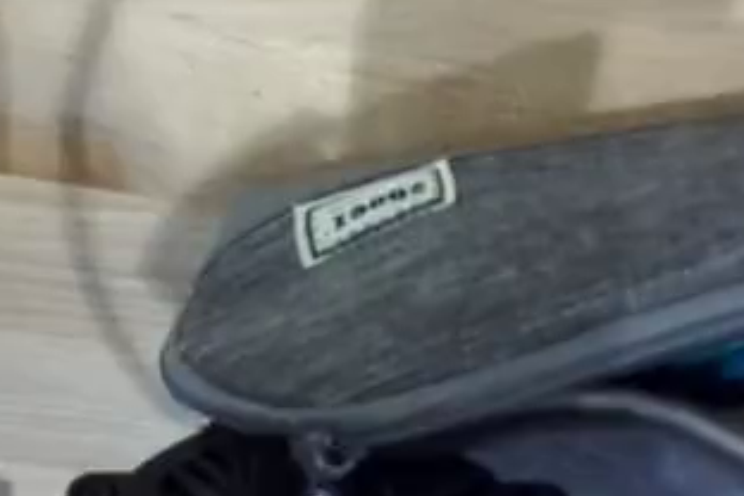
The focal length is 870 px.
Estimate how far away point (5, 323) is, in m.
0.259
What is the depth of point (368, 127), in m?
0.229
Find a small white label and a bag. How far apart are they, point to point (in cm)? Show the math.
Small white label: at (368, 208), depth ~ 19.4 cm
Bag: at (428, 304), depth ~ 16.7 cm
Difference in the image plane ~ 2.5 cm
Depth difference = 19.4 - 16.7 = 2.7 cm
Straight-line distance = sqrt(difference in the image plane**2 + depth difference**2) = sqrt(2.5**2 + 2.7**2) = 3.7 cm
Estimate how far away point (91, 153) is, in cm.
23.9
